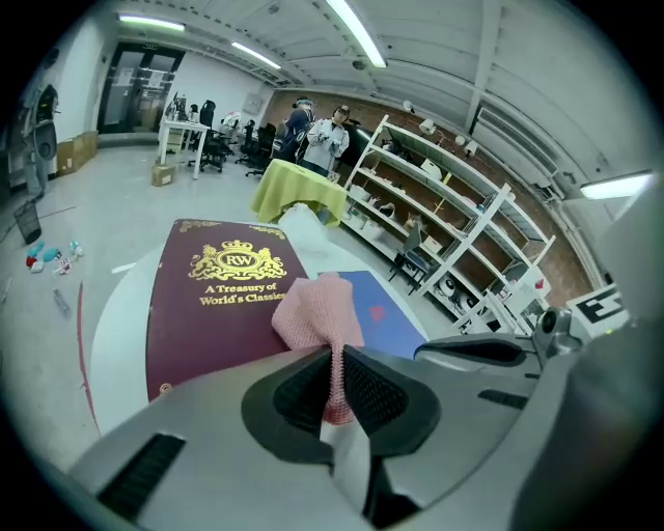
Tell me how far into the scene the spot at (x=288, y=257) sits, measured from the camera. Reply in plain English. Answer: Seen from the camera, the spot at (x=288, y=257) lies at a depth of 19.5 centimeters.
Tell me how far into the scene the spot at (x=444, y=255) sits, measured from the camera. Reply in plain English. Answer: Seen from the camera, the spot at (x=444, y=255) lies at a depth of 229.0 centimeters.
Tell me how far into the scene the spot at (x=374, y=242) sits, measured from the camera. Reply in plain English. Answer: Seen from the camera, the spot at (x=374, y=242) lies at a depth of 239.8 centimeters.
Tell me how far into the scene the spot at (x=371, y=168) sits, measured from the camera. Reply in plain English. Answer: Seen from the camera, the spot at (x=371, y=168) lies at a depth of 252.1 centimeters.
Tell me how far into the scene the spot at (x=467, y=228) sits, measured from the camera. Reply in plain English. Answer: Seen from the camera, the spot at (x=467, y=228) lies at a depth of 200.9 centimeters.
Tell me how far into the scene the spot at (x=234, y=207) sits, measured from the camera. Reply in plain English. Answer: Seen from the camera, the spot at (x=234, y=207) lies at a depth of 154.9 centimeters.
